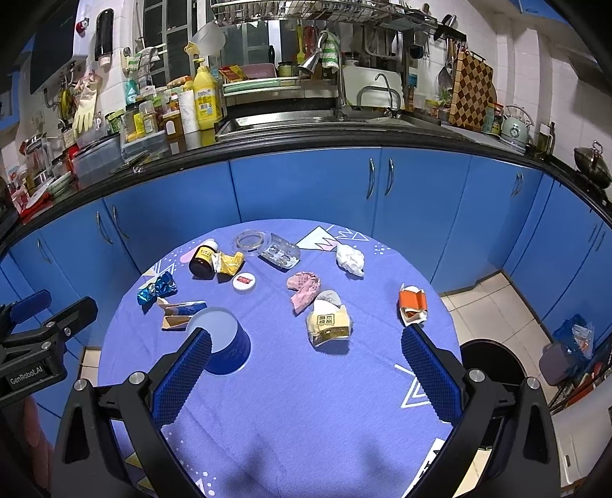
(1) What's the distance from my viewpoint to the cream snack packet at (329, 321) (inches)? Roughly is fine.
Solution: roughly 12in
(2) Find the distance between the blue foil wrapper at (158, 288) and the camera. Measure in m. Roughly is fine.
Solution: roughly 0.35m
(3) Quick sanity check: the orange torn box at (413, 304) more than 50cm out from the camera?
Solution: nope
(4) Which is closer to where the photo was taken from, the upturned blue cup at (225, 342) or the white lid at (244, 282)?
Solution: the upturned blue cup
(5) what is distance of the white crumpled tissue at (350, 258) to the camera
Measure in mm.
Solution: roughly 394mm
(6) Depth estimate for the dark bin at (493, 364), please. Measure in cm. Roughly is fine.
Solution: roughly 34cm
